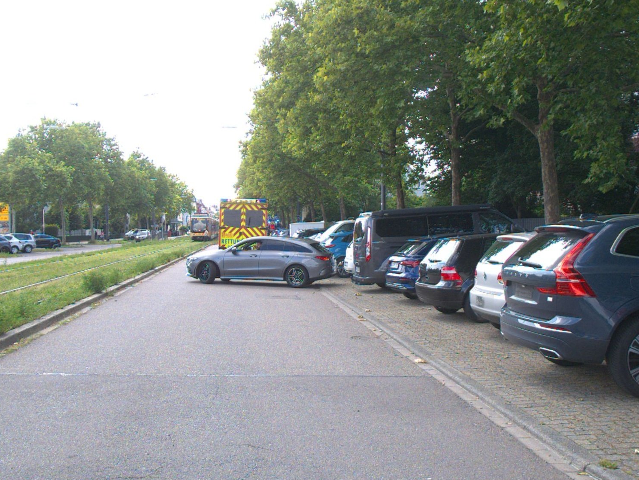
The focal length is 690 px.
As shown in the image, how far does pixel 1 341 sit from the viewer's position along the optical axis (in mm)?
8826

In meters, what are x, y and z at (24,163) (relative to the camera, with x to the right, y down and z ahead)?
(-24.06, -5.89, 55.63)

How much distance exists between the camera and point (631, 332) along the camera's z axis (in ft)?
21.1

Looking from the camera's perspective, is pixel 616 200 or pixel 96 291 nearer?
pixel 96 291

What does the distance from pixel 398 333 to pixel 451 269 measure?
170 centimetres

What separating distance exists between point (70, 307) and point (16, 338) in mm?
3458

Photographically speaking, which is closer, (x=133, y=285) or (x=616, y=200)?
(x=133, y=285)

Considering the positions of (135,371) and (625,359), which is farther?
(135,371)

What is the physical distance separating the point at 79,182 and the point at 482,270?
68568mm

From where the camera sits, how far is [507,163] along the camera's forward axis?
1159 inches

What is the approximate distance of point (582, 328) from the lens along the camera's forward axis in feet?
21.2

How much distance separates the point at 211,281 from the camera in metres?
20.8

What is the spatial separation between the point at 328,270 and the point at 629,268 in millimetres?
14152

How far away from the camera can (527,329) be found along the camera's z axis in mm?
7083

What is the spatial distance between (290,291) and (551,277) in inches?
485

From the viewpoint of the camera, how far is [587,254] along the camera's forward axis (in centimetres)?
651

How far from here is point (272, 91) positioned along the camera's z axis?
76.6ft

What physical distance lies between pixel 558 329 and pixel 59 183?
58.4 meters

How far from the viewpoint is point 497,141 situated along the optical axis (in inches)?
1405

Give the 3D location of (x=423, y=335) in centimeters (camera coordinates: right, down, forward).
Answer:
(158, 138, 1059)

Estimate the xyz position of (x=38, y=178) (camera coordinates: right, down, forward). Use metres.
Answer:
(-22.90, -4.74, 55.75)

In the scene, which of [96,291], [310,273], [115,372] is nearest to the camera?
[115,372]

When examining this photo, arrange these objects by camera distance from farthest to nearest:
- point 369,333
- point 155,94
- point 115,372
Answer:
point 155,94
point 369,333
point 115,372
